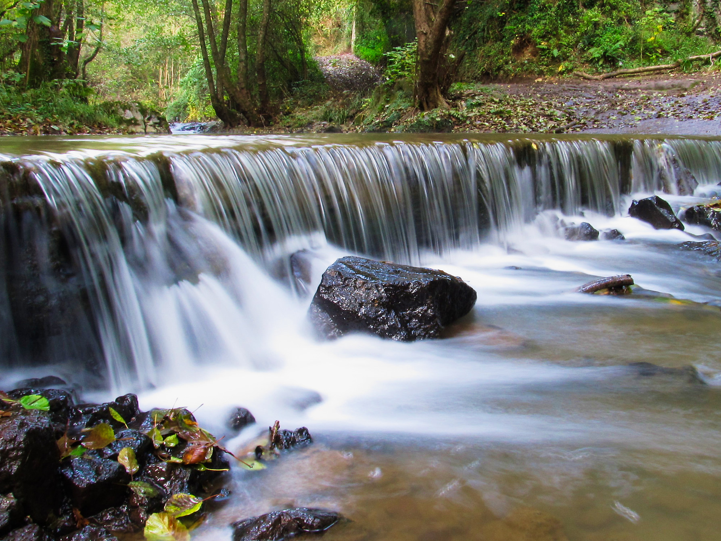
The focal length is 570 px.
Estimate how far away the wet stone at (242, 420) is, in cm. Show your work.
Edges: (226, 424), (251, 412)
True span ≈ 16.2 cm
Span in the image = √((251 - 226)² + (424 - 412)²) = 28 px
Depth = focal length · true span / span in the image = 570 · 16.2 / 28 = 329.8 cm
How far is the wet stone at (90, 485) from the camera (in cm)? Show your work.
Edges: (63, 476), (128, 476)
True span ≈ 28.3 cm
Span in the image = 128 - 63 = 65 px
Depth = focal length · true span / span in the image = 570 · 28.3 / 65 = 248.2 cm
